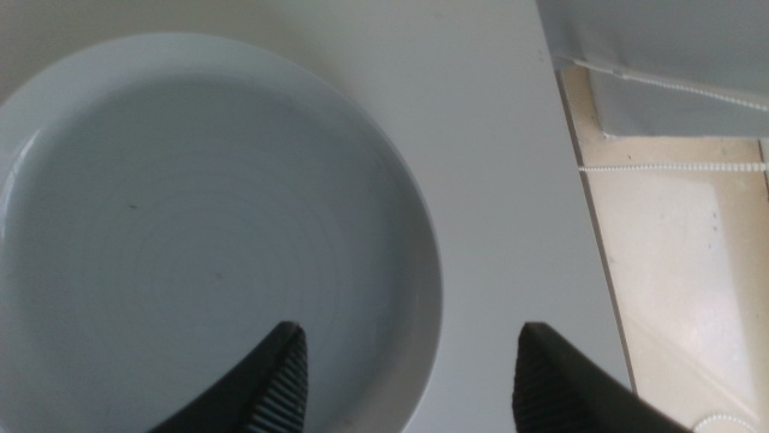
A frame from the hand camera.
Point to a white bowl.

(x=182, y=217)

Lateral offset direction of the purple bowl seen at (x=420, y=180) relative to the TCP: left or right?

not visible

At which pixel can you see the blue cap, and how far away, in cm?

not found

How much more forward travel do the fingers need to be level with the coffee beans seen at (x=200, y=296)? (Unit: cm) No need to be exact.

not found

